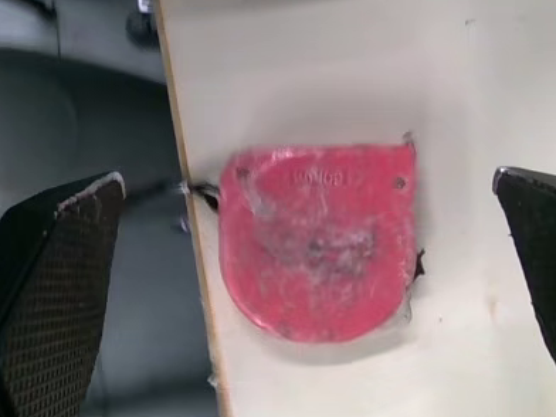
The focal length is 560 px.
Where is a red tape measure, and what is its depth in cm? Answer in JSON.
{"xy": [317, 241], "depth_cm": 16.0}
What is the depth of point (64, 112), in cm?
27.6
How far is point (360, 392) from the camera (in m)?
0.169
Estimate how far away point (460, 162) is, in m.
0.174
